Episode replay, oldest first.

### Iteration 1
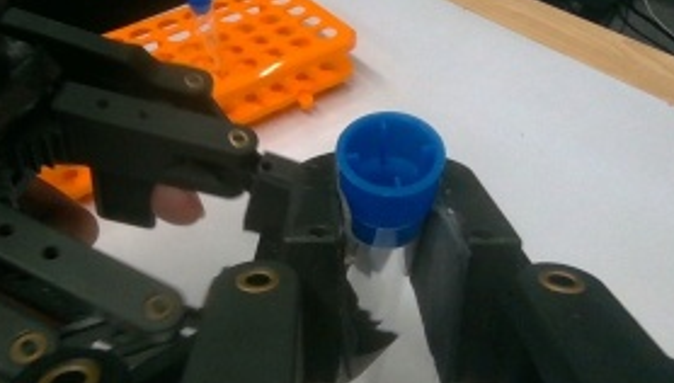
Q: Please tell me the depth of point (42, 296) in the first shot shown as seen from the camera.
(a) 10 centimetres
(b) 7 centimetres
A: a

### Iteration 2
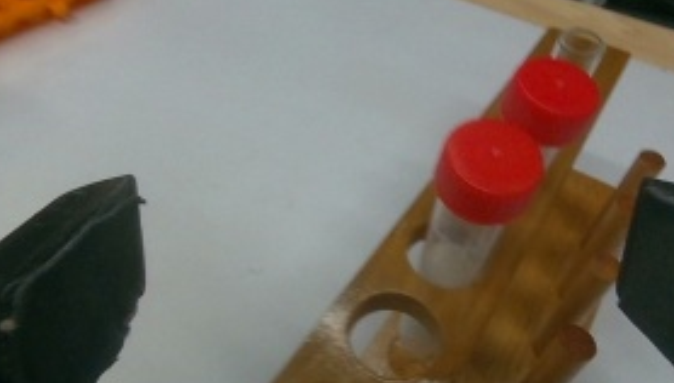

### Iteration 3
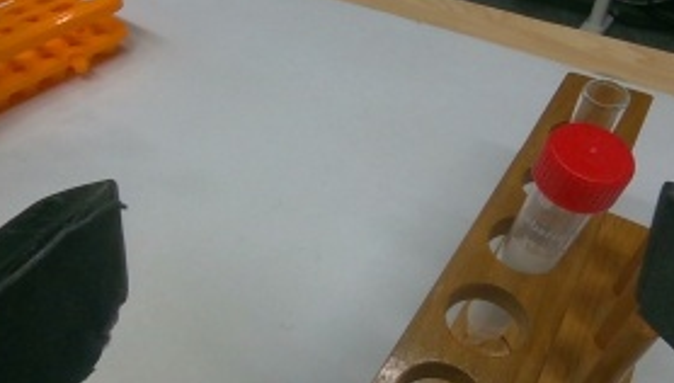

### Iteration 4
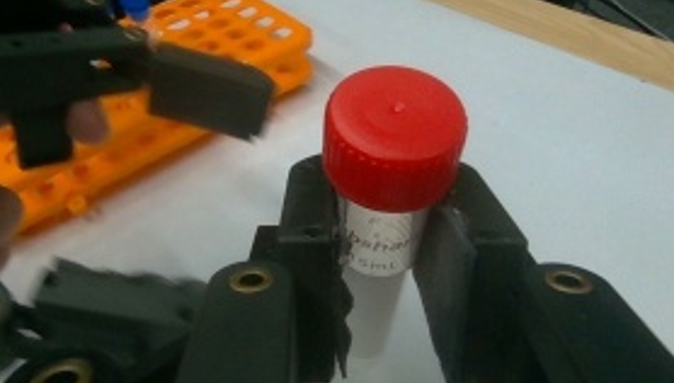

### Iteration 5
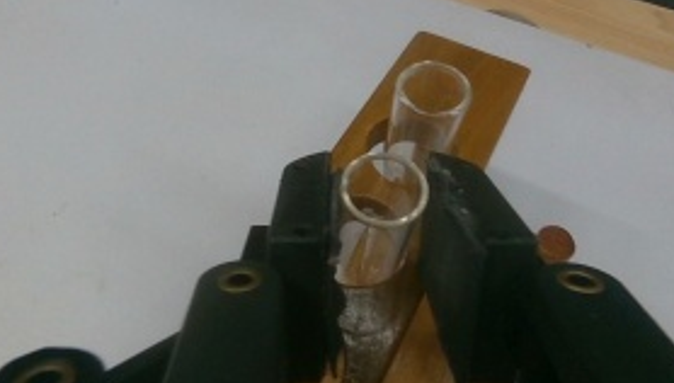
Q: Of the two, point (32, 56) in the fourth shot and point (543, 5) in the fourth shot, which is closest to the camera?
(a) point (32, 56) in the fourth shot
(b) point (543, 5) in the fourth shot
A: a
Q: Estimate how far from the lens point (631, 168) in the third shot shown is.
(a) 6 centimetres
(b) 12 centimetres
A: b
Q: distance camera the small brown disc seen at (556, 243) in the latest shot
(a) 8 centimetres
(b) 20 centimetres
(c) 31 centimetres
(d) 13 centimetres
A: d
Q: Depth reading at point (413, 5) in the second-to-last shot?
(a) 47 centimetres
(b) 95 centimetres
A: a
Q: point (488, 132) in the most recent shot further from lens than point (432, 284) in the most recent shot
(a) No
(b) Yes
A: b
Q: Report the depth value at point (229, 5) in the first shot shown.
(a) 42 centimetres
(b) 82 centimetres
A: a
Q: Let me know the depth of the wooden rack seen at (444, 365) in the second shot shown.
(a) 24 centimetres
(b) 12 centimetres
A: b
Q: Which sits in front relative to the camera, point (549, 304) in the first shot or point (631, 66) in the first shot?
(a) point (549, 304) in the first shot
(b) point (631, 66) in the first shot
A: a
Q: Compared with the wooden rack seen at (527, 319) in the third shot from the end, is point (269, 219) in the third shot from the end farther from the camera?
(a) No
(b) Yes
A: b
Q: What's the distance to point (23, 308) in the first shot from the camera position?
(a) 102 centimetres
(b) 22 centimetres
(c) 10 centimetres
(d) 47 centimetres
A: c
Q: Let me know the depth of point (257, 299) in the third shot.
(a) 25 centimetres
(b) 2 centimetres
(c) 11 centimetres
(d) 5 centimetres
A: a
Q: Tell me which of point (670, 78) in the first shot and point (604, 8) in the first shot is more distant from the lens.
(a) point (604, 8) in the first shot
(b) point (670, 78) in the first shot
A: a
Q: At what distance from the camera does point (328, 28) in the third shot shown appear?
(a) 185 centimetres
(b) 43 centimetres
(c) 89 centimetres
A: b
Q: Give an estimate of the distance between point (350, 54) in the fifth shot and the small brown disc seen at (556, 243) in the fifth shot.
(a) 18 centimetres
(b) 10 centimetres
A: a
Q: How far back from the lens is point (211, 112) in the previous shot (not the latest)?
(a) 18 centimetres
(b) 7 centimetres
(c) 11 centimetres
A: a
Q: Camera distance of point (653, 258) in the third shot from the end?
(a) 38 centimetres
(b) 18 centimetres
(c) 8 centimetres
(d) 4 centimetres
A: c
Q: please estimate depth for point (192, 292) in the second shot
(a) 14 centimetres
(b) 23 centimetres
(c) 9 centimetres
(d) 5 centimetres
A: b
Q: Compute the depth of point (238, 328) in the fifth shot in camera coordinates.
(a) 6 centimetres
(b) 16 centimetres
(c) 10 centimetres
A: a
